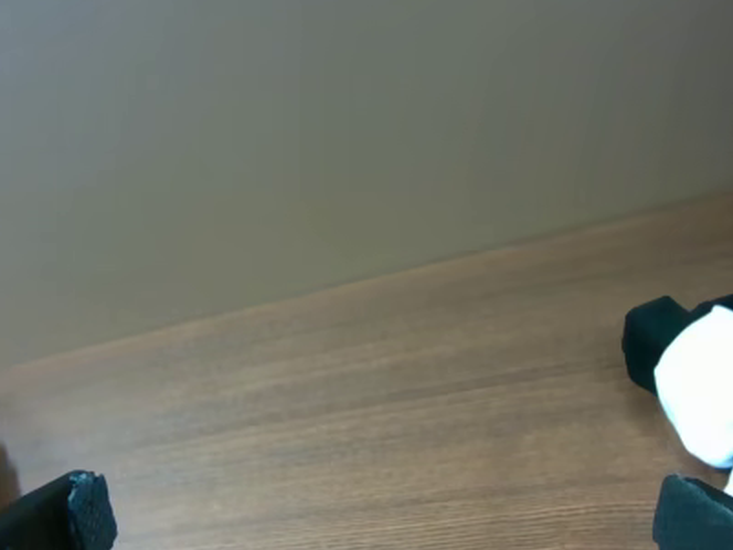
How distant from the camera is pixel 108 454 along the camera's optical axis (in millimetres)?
505

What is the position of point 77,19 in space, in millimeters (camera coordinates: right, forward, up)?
(-267, 558, 237)

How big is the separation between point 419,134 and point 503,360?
24.3 centimetres

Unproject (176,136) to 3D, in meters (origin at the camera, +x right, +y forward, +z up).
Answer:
(-0.190, 0.603, 0.139)

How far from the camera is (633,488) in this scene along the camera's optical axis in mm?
302

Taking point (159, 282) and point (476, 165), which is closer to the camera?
point (476, 165)

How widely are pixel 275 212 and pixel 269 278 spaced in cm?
8.1

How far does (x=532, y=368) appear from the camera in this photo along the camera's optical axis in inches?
16.49

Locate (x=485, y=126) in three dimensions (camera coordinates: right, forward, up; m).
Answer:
(0.112, 0.557, 0.139)

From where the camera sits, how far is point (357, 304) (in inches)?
23.80

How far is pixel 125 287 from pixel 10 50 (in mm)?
270

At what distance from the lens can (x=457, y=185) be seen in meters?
0.59

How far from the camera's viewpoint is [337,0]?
1.708 feet

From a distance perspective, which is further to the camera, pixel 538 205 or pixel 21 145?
pixel 21 145

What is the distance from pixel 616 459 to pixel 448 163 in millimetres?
338

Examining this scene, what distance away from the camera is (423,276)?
611 millimetres

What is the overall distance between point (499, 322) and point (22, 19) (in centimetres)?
52.0

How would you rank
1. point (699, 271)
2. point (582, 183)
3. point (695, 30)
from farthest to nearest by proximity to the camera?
point (582, 183) → point (695, 30) → point (699, 271)

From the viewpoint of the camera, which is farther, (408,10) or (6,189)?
(6,189)

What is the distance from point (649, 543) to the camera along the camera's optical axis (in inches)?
10.66

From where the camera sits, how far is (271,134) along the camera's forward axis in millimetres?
590

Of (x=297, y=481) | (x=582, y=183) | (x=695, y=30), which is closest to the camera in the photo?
(x=297, y=481)

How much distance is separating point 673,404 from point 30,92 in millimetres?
630
